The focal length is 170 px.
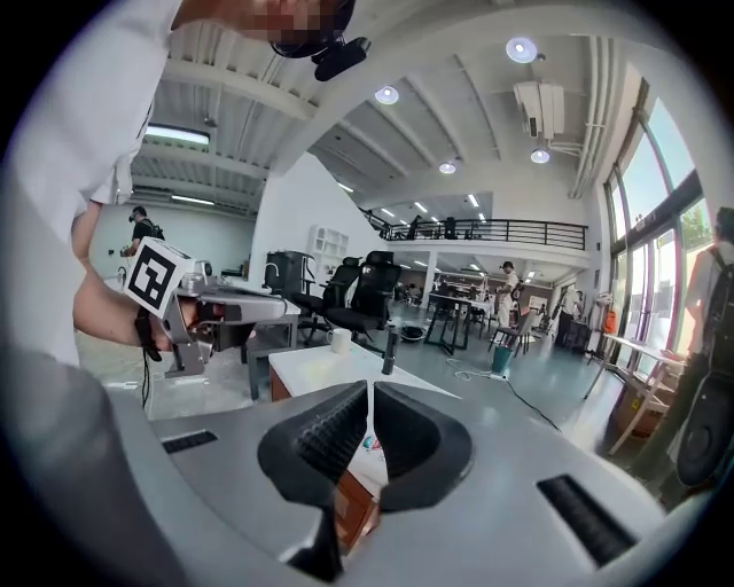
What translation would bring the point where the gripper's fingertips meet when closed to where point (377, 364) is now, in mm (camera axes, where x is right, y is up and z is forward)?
(40, -256, 625)

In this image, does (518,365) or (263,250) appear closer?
(518,365)

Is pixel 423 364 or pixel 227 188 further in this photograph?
pixel 227 188

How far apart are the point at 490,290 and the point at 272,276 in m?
7.041

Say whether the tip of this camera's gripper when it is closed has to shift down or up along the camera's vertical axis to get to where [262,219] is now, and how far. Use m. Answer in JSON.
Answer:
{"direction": "up", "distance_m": 1.368}

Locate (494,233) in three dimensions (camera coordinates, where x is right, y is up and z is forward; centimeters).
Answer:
(432.5, 211.7, 507.4)

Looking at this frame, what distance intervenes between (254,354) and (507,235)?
22.780ft

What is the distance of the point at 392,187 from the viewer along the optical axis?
7404 millimetres

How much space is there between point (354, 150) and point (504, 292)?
273.78 inches

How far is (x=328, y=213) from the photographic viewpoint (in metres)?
4.024

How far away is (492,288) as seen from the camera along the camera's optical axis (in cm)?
584.3

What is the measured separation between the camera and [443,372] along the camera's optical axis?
1763 millimetres

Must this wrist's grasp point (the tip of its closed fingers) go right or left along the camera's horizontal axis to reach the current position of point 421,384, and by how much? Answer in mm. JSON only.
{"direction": "right", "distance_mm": 206}

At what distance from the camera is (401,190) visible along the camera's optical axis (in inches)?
281.58

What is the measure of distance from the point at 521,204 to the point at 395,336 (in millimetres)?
6844

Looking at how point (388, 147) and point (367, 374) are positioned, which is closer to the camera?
point (367, 374)

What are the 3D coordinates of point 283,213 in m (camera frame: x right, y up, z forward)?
(-1.800, 1.674, 3.193)

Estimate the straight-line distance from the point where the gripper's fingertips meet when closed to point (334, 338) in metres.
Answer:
0.696

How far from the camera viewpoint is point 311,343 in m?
1.895

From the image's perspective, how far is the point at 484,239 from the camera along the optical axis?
17.472ft

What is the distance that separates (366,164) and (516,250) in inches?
260.19

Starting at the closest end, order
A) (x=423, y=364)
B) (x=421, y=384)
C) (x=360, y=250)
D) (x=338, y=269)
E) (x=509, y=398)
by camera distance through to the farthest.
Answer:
(x=421, y=384)
(x=509, y=398)
(x=423, y=364)
(x=338, y=269)
(x=360, y=250)

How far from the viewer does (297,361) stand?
624mm

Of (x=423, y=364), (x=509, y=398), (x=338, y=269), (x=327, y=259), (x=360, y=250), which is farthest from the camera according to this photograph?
(x=360, y=250)

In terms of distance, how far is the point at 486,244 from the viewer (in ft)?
16.864

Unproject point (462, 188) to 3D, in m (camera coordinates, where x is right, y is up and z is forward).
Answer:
(3.516, 4.024, 5.530)

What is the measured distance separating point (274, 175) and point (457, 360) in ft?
13.761
